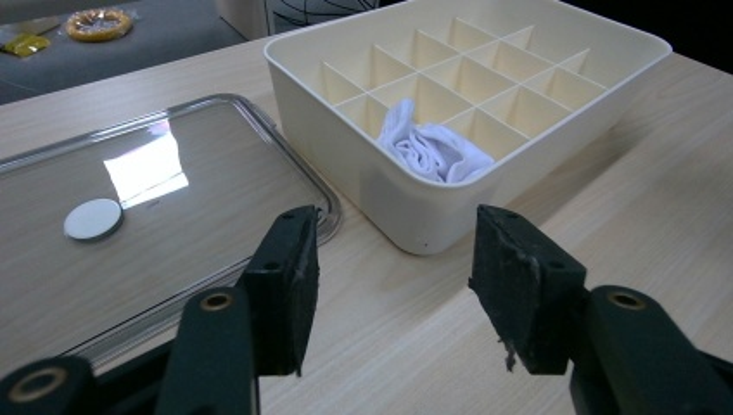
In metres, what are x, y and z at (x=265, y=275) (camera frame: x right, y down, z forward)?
(-0.019, 0.013, 0.070)

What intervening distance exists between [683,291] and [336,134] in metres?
0.254

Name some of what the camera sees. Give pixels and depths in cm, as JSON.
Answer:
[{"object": "white crumpled cloth", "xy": [433, 149], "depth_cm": 22.1}]

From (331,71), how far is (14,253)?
0.848 feet

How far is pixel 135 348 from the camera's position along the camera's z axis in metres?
0.203

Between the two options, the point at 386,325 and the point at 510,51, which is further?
the point at 510,51

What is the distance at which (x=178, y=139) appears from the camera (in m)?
0.322

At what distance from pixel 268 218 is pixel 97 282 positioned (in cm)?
11.0

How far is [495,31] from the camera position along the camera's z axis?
1.359 feet

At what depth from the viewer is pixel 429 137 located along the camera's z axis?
0.738 feet

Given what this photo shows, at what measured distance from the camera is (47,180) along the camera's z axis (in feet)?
0.924

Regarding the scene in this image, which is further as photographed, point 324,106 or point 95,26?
point 95,26

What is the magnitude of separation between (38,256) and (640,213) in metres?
0.432

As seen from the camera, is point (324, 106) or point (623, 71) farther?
point (623, 71)

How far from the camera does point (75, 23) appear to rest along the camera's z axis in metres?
2.007

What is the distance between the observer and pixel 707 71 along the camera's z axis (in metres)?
0.469

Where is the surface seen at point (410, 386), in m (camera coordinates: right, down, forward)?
(0.023, 0.095, 0.200)

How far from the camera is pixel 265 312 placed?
7.2 cm
